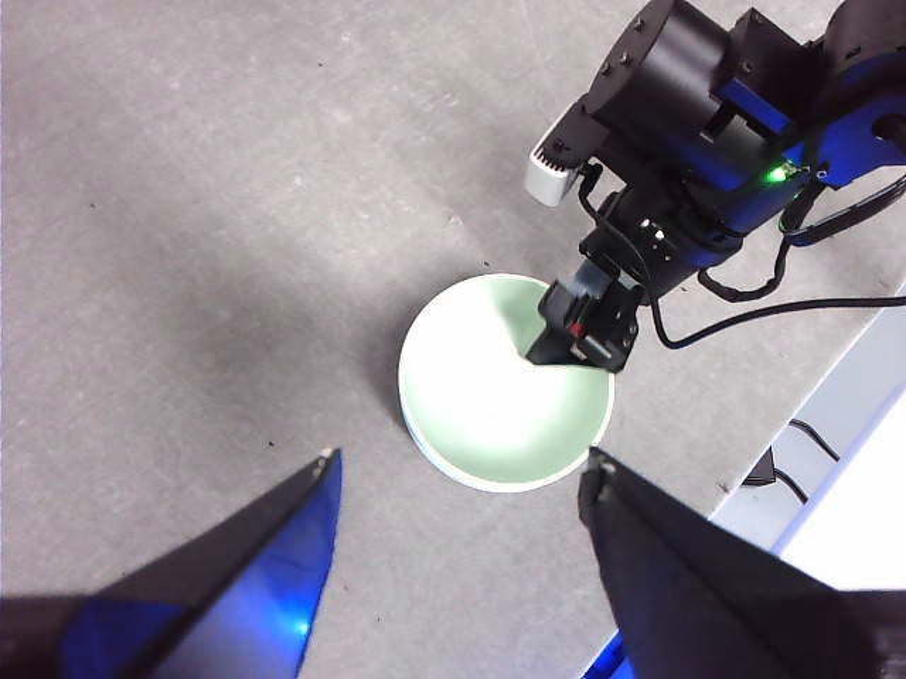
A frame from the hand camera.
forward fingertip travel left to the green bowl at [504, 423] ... 29.3 cm.
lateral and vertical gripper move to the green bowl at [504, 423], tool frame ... Right: 3.0 cm; down: 14.4 cm.
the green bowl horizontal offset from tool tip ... Right: 3.0 cm.
